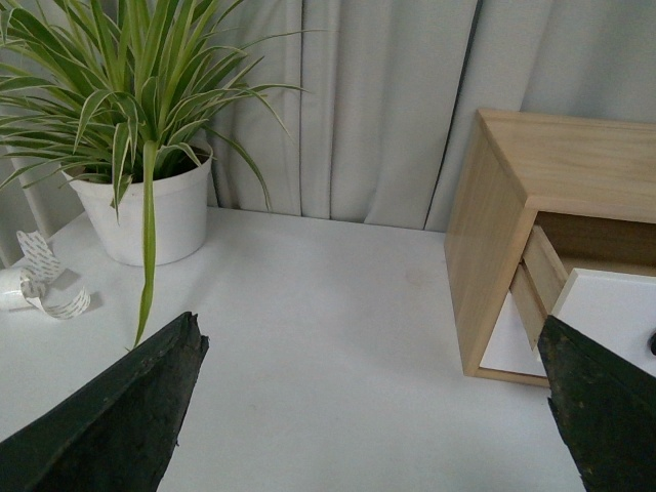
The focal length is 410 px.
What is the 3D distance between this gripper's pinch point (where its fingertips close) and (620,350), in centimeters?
25.1

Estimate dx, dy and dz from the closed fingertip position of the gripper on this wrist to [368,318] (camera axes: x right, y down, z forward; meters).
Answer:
(0.038, 0.061, 0.387)

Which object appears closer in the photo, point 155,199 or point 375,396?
point 375,396

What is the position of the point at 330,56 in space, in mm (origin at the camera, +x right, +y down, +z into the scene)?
(3, -244, 511)

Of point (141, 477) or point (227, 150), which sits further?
point (227, 150)

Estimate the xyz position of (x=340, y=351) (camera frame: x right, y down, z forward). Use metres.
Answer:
(0.014, 0.108, 0.443)

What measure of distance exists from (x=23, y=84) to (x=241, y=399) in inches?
13.65

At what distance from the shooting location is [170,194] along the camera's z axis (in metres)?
0.480

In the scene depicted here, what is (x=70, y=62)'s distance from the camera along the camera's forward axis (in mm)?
380

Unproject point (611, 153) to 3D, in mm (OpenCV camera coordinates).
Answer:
(280, -97, 400)

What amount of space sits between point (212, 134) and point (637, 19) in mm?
553

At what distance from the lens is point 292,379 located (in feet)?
1.342

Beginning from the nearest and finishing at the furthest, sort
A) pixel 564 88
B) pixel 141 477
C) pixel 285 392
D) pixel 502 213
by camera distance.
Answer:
pixel 141 477
pixel 502 213
pixel 285 392
pixel 564 88

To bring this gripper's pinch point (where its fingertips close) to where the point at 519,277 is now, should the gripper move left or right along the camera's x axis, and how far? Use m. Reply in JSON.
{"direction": "right", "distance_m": 0.147}

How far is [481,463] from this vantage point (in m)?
0.345

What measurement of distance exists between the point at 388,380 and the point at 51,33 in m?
0.448

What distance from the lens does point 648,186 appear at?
33.2 cm

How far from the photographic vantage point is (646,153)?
1.335 ft

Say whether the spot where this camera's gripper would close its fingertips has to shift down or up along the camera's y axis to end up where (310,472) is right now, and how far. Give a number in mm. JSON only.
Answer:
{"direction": "down", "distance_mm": 162}

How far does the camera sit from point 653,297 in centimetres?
24.2

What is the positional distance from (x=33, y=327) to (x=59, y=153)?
19.1cm

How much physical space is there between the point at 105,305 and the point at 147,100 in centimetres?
23.6

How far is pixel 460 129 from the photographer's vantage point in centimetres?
54.6

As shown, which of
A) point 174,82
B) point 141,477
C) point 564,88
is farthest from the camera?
point 564,88

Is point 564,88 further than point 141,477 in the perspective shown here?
Yes

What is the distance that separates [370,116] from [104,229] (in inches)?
14.93

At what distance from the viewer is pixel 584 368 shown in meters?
0.081
